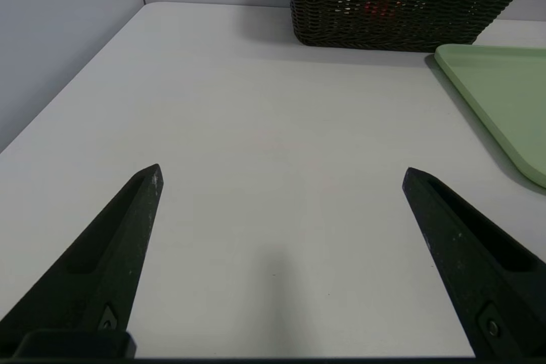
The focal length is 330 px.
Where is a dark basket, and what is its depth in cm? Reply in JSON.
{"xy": [411, 26], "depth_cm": 39.9}
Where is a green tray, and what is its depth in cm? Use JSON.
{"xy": [517, 84], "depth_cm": 36.7}
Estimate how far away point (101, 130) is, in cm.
28.9
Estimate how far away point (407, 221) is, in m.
0.223
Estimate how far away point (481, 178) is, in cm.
25.6
